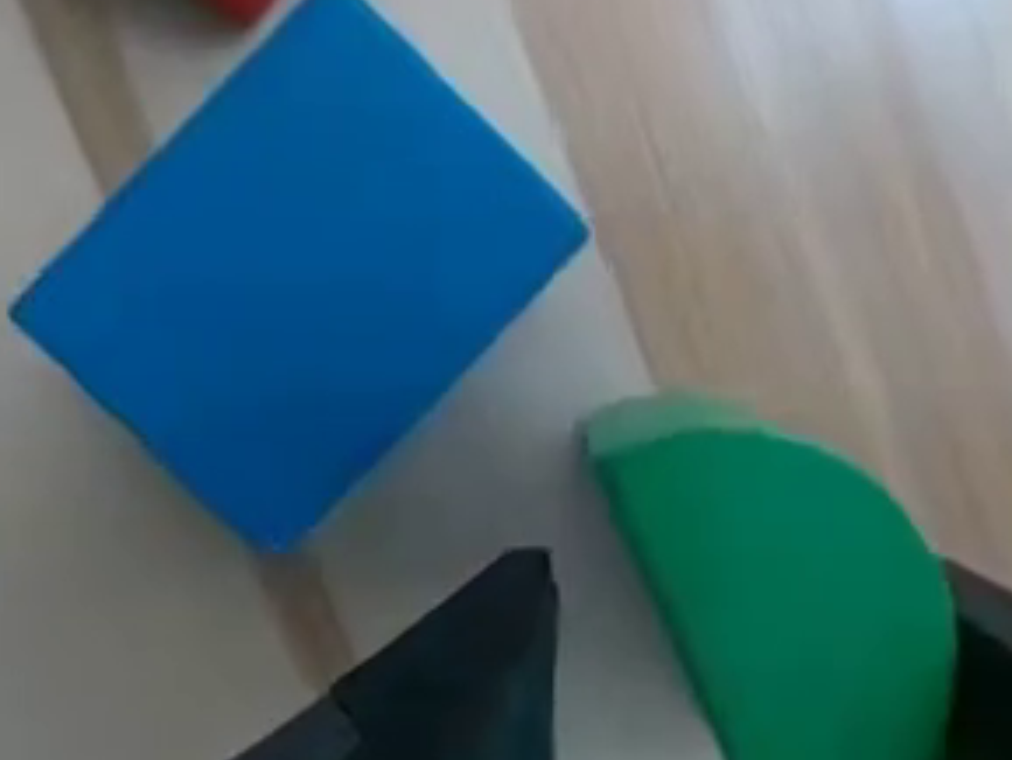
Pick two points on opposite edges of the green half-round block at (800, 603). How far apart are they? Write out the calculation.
Real size ≈ 2.1 cm
Edge pixels: (676, 660), (931, 544)
Size in pixels = √((931 − 676)² + (660 − 544)²) = 280 px
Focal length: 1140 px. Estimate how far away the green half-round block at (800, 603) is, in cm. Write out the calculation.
Depth = focal length × real size / size in pixels = 1140 × 2.1 / 280 = 8.6 cm
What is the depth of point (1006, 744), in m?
0.082
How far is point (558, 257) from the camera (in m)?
0.095
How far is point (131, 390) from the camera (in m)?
0.089
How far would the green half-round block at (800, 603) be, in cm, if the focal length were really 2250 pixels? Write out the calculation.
Depth = focal length × real size / size in pixels = 2250 × 2.1 / 280 = 16.9 cm
